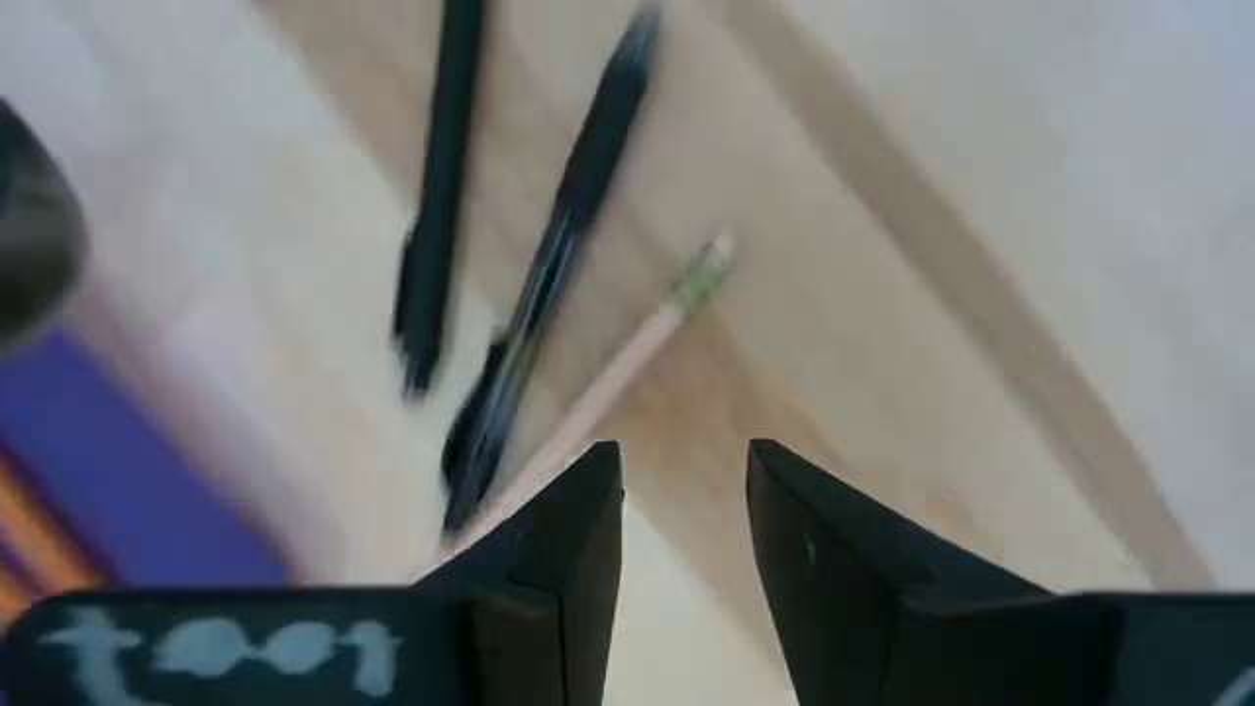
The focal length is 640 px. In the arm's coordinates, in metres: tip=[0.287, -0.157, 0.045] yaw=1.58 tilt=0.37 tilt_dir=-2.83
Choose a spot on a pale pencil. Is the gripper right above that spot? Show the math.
Pale pencil: at (695, 287)
Spot straight below the gripper: (696, 434)
Offset right in the image ≈ -0.001 m
Offset up in the image ≈ 0.037 m
Image right, in the arm's axes = (cos(yaw), sin(yaw)) = (cos(1.58), sin(1.58)) = (-0.009, 1.000)
Image up, in the arm's axes = (-sin(yaw), cos(yaw)) = (-1.000, -0.009)
Move = offset right * image right + offset up * image up = -0.001 * (-0.009, 1.000) + 0.037 * (-1.000, -0.009) = (-0.037, -0.001) m
Goal = tip + move = (0.287, -0.157) + (-0.037, -0.001) = (0.250, -0.158) m
Length of the move = sqrt((-0.037)^2 + (-0.001)^2) = 0.037 m
Lined up (within 0.02 m)? 0.037 >= 0.02, so no
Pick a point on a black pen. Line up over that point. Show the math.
Black pen: at (485, 420)
Spot straight below the gripper: (696, 434)
Offset right in the image ≈ -0.055 m
Offset up in the image ≈ 0.004 m
Image right, in the arm's axes = (cos(yaw), sin(yaw)) = (cos(1.58), sin(1.58)) = (-0.009, 1.000)
Image up, in the arm's axes = (-sin(yaw), cos(yaw)) = (-1.000, -0.009)
Move = offset right * image right + offset up * image up = -0.055 * (-0.009, 1.000) + 0.004 * (-1.000, -0.009) = (-0.004, -0.055) m
Goal = tip + move = (0.287, -0.157) + (-0.004, -0.055) = (0.283, -0.212) m
Length of the move = sqrt((-0.004)^2 + (-0.055)^2) = 0.055 m
Lined up before the move (within 0.02 m)? 0.055 >= 0.02, so no
